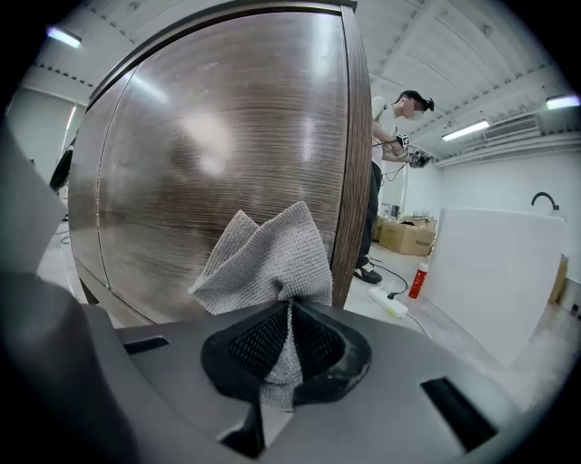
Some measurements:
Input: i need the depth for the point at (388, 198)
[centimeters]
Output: about 310.9 centimeters
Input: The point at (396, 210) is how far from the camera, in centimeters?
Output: about 311.2 centimeters
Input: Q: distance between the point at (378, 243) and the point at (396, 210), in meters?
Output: about 1.577 meters
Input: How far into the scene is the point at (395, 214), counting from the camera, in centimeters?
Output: about 312.7 centimeters
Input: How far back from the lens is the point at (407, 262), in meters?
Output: about 1.412 meters
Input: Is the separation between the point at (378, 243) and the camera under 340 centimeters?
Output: yes
